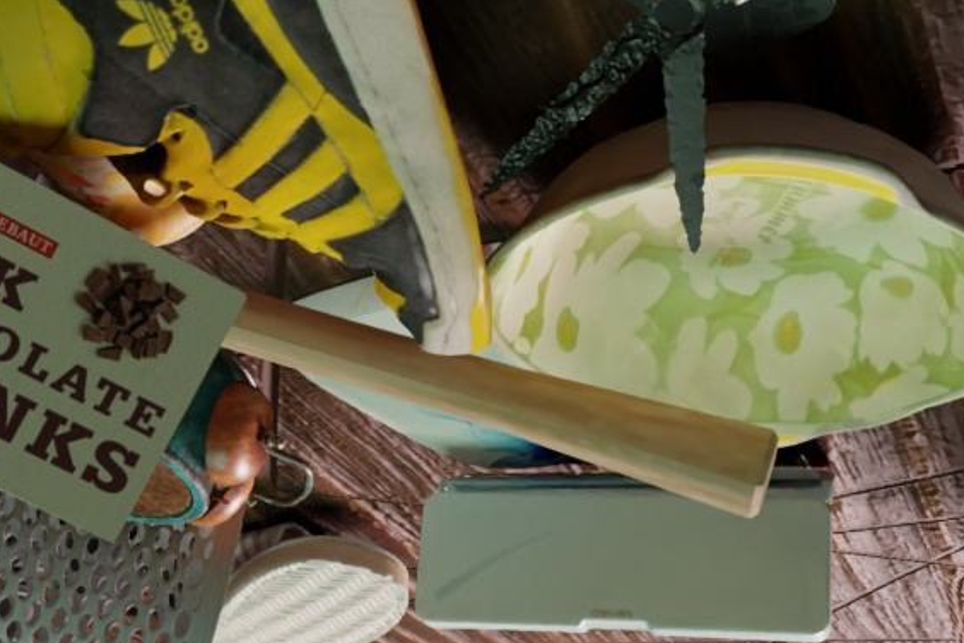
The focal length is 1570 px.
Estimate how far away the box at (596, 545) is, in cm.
76.9
